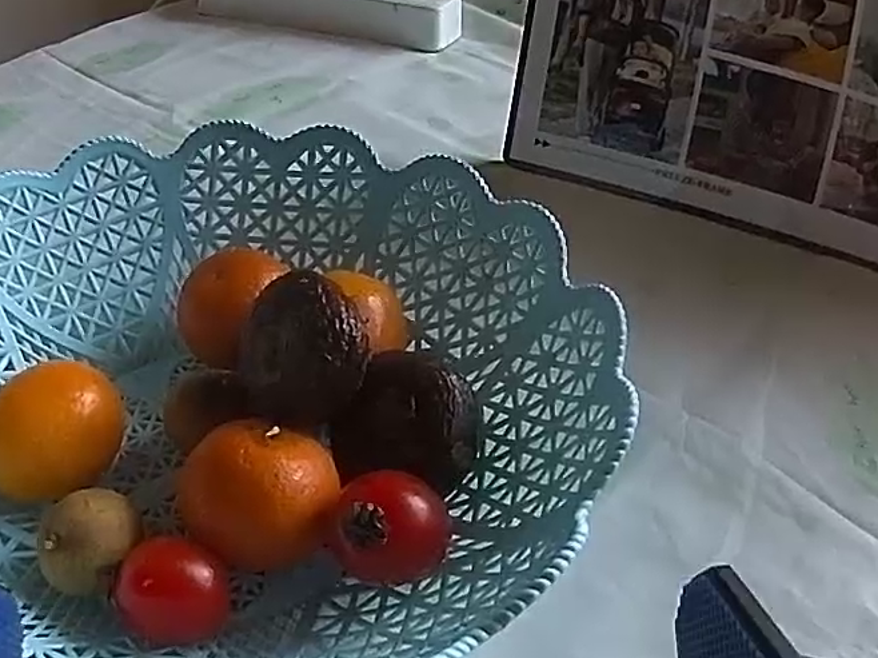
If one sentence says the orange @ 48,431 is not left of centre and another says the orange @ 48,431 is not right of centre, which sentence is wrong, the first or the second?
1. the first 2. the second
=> 1
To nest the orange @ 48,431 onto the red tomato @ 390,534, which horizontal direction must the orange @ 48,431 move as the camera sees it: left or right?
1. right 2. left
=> 1
